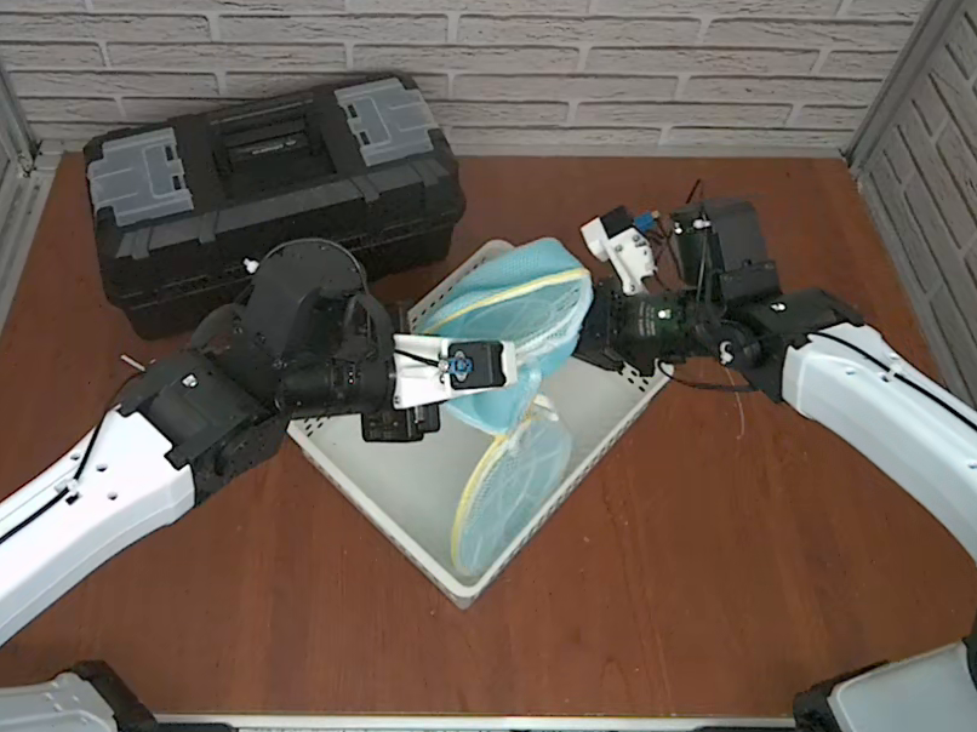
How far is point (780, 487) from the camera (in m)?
0.930
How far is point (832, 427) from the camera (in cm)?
58.4
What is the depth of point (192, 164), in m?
0.973
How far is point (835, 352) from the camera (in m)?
0.583
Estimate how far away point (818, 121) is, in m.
1.228
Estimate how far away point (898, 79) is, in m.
1.140
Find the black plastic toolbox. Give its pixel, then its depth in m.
(181, 217), 0.930 m
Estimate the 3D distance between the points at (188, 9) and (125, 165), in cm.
24.3
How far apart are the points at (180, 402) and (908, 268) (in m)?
1.032
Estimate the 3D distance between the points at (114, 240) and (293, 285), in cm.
44.1
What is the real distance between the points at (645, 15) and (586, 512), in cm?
60.5
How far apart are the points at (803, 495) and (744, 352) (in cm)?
39.3
